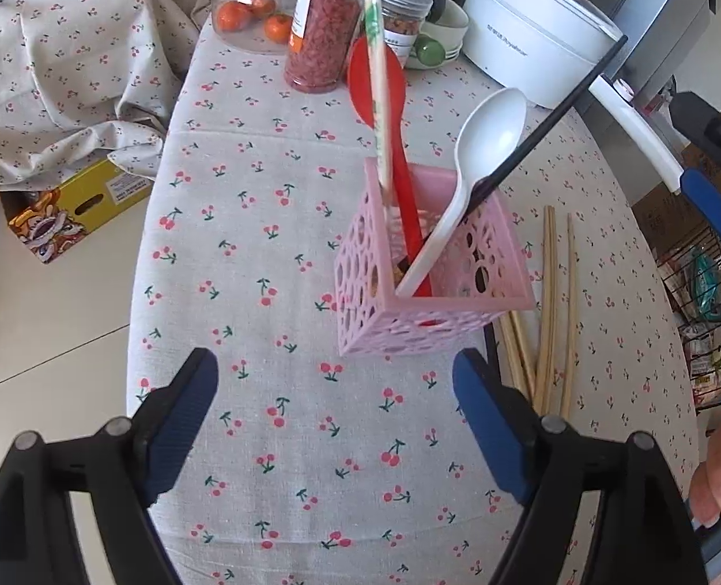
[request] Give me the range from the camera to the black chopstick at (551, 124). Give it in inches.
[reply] 5.9in
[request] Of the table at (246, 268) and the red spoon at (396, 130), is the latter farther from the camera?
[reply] no
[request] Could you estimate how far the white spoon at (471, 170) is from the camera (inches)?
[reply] 6.6in
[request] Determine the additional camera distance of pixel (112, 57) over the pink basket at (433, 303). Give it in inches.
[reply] 6.2in
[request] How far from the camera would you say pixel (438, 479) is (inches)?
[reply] 8.1in
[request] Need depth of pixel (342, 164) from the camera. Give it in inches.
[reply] 10.9in
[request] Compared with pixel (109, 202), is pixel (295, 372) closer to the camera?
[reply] yes
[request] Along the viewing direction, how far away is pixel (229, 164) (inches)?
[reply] 9.8in
